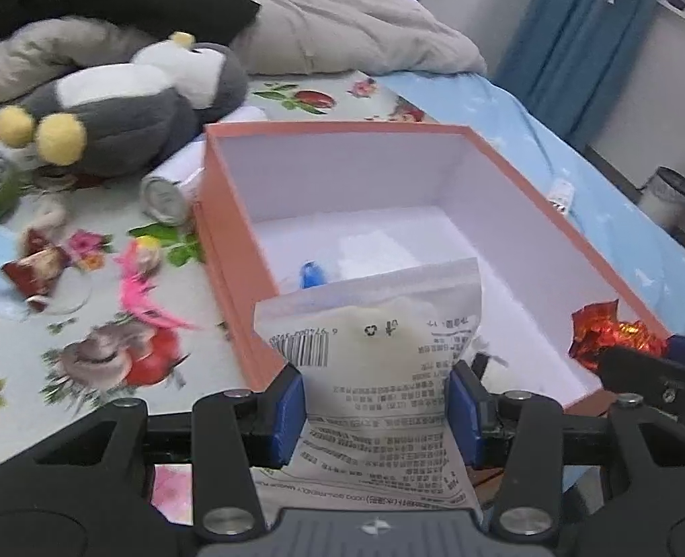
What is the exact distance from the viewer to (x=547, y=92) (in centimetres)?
222.2

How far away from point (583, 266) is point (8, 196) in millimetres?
583

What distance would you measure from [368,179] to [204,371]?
28.4 centimetres

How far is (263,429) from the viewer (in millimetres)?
100

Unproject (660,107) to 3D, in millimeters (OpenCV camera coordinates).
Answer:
(1502, -804, 1951)

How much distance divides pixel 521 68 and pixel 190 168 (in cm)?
239.6

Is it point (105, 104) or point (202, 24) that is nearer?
point (105, 104)

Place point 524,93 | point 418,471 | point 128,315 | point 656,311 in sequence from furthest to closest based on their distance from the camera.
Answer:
point 524,93 > point 656,311 > point 128,315 > point 418,471

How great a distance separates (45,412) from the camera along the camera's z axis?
0.33 m

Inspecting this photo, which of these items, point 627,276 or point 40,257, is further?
point 627,276

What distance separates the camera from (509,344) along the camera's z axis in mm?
491

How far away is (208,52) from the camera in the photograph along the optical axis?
57.4cm

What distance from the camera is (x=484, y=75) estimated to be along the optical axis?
113.8cm

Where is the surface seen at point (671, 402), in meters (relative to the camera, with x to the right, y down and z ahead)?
(0.113, 0.045, 0.144)

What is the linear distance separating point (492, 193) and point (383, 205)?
0.13 m

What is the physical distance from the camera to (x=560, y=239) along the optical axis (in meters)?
0.46

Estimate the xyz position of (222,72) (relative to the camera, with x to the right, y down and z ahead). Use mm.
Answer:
(-150, -251, 573)

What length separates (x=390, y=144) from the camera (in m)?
0.53

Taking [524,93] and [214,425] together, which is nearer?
[214,425]

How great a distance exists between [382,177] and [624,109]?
2.17m

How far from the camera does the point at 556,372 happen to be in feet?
1.56

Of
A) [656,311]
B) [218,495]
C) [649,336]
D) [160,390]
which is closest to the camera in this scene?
[218,495]

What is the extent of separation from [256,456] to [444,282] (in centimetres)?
7.6
